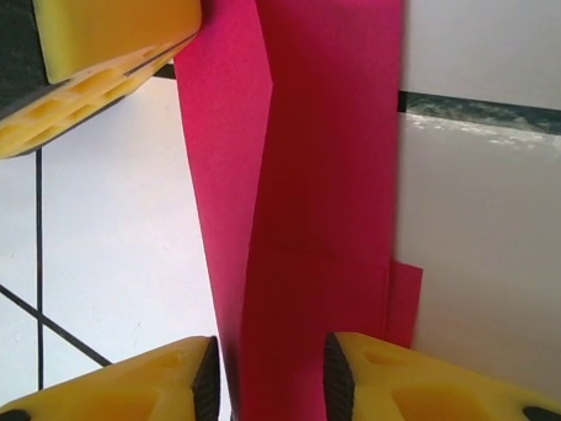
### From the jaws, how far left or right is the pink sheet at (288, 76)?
Right: 4 millimetres.

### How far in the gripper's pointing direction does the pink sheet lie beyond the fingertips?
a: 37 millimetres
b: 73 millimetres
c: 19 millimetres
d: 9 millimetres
a

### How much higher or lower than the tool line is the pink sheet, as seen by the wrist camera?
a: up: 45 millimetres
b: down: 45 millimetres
a

